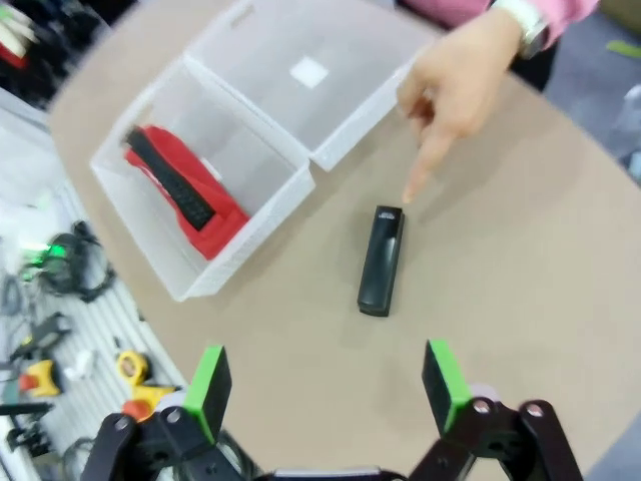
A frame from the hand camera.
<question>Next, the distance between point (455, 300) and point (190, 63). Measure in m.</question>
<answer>0.47 m.</answer>
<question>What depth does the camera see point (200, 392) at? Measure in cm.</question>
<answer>11 cm.</answer>
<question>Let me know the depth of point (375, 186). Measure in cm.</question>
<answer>43 cm.</answer>
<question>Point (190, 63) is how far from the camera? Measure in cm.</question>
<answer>45 cm.</answer>
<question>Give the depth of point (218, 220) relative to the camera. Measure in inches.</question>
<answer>15 in.</answer>
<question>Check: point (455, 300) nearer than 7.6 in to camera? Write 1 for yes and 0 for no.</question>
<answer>0</answer>
